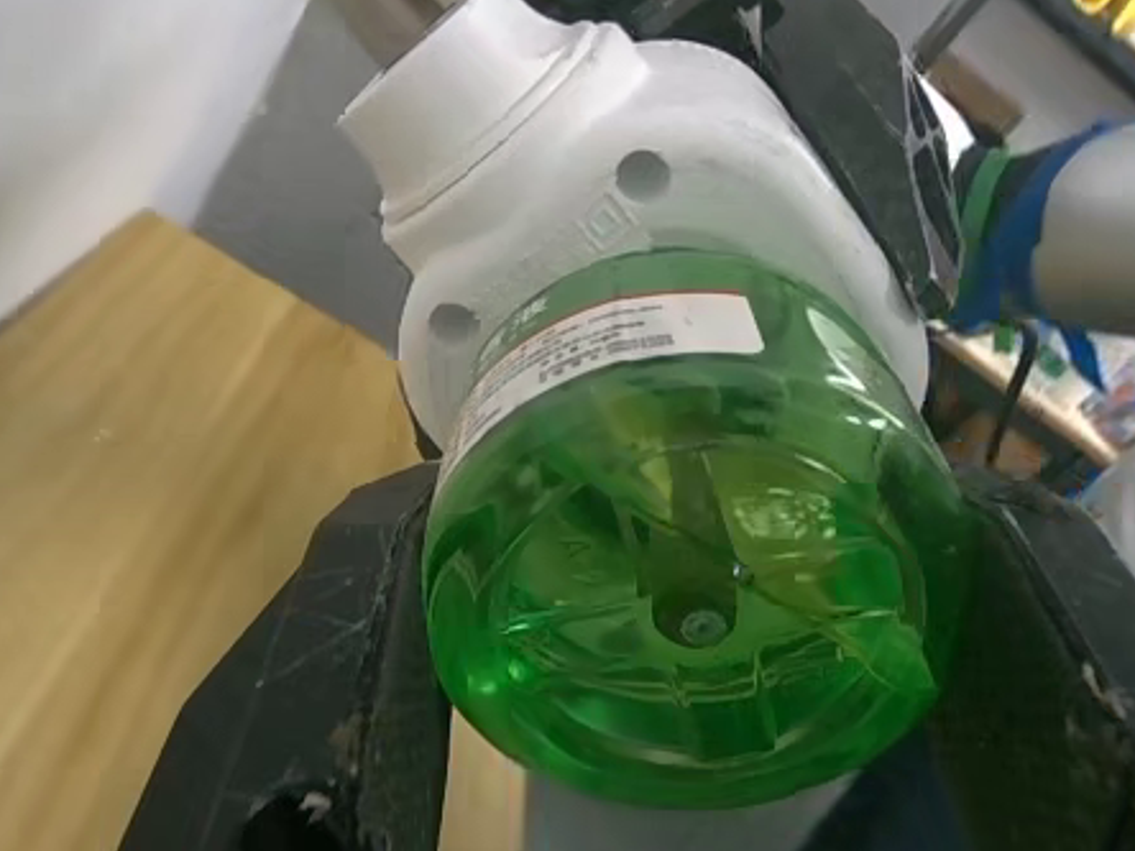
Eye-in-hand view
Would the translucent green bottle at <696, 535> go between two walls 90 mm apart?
yes
